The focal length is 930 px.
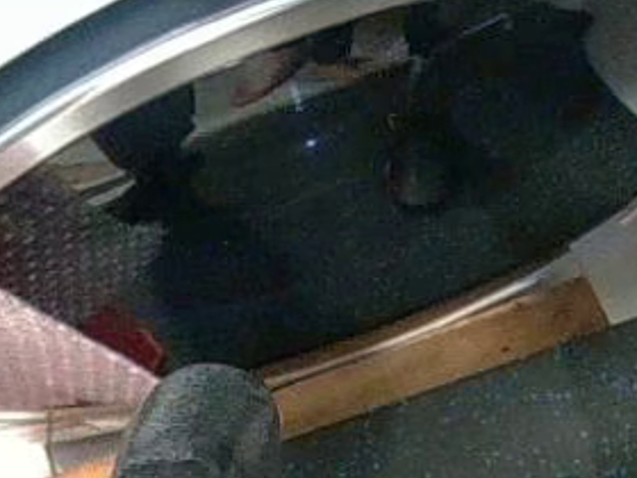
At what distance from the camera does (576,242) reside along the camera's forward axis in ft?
2.279

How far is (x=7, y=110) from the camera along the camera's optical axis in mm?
260

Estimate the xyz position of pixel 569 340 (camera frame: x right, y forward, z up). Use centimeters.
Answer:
(20.7, 74.3, -8.3)

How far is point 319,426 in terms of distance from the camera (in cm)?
72.9

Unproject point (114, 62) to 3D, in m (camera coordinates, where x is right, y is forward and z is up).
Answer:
(-0.053, 0.251, 0.046)

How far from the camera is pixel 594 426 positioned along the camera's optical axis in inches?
28.25

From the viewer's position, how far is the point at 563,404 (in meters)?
0.725

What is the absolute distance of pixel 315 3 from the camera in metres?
0.253

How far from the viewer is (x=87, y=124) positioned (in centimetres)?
26.6

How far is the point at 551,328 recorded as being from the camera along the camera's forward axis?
2.466 feet

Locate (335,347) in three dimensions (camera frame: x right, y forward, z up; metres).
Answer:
(0.013, 0.696, -0.082)

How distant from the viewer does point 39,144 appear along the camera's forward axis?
0.878 feet
